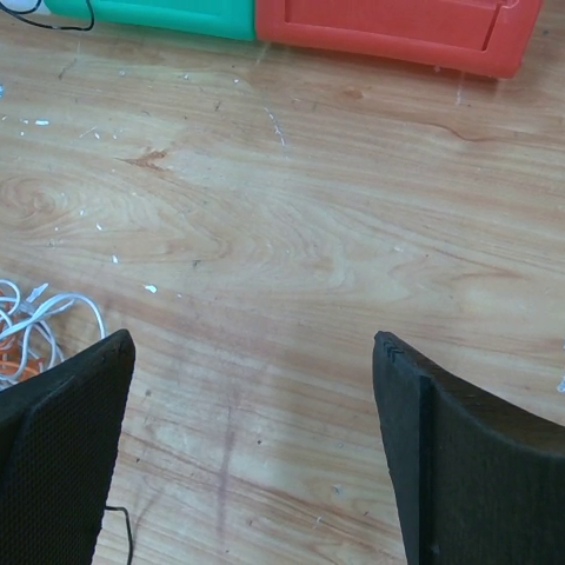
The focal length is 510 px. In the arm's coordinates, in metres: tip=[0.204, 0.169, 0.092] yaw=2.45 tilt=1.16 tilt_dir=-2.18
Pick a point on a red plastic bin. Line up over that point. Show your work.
Red plastic bin: at (467, 35)
Going straight down, the gripper lands at: (296, 374)
Offset right in the image ~ 0.080 m
Offset up in the image ~ 0.135 m
Image right, in the arm's axes = (cos(yaw), sin(yaw)) = (cos(2.45), sin(2.45)) = (-0.770, 0.638)
Image up, in the arm's axes = (-sin(yaw), cos(yaw)) = (-0.638, -0.770)
Move = offset right * image right + offset up * image up = 0.080 * (-0.770, 0.638) + 0.135 * (-0.638, -0.770) = (-0.148, -0.053) m
Target = tip + move = (0.204, 0.169) + (-0.148, -0.053) = (0.056, 0.116) m
Distance to move = sqrt((-0.148)**2 + (-0.053)**2) = 0.157 m
Lined up to begin with (within 0.02 m)? 0.157 >= 0.02, so no
